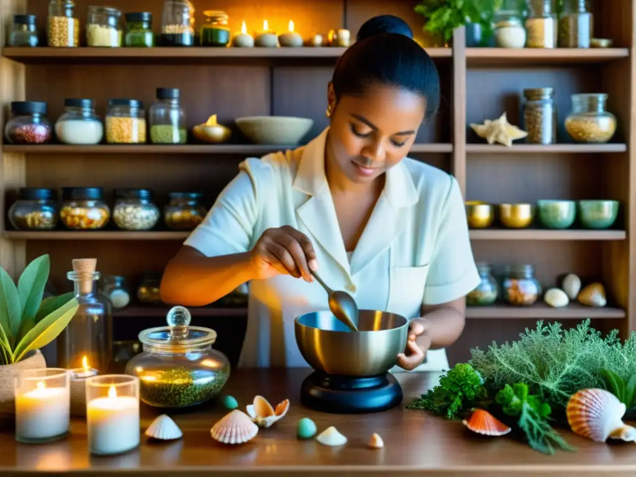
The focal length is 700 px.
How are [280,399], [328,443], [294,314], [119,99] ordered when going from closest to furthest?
1. [328,443]
2. [280,399]
3. [294,314]
4. [119,99]

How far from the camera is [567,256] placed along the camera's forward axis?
2.92 meters

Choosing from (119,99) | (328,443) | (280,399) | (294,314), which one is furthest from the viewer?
(119,99)

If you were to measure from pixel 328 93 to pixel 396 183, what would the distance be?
327mm

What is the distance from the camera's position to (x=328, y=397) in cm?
125

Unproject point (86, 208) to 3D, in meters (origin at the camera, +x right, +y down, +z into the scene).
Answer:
(-0.85, -0.11, 2.59)

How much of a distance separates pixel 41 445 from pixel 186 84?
1994 mm

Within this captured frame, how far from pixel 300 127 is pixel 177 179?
1.98 feet

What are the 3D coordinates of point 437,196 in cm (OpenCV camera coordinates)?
(33, -12, 193)

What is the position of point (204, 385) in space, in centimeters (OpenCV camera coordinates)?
(-20, 26, 123)

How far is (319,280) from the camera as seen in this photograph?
1358 mm

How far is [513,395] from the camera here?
1123 mm

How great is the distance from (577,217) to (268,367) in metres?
1.63

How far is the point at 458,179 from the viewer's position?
2.61 meters

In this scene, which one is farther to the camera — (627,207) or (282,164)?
(627,207)

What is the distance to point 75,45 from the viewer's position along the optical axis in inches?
104

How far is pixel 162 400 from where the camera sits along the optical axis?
1224mm

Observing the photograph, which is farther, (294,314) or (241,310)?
(241,310)

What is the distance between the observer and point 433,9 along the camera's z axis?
259cm

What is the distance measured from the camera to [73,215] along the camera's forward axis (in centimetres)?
259

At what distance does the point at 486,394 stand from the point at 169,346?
0.56 m

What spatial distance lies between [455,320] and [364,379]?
0.65m
